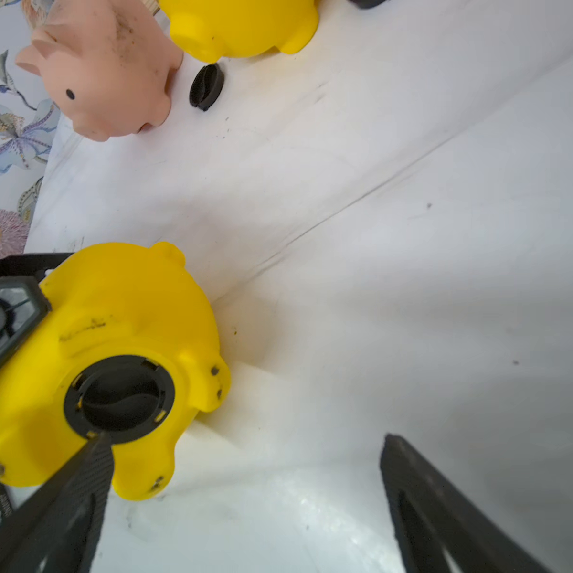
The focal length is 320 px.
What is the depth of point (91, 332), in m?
0.118
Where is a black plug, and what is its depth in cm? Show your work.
Pixel: (119, 397)
Edges: (72, 386), (169, 412)
Size in the image = sqrt((169 - 72)**2 + (412 - 386)**2) = 100 px
Real size ~ 4.0 cm
Distance = focal length * real size / size in the image = 320 * 4.0 / 100 = 12.8 cm
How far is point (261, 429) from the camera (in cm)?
16.2
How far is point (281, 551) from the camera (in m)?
0.142
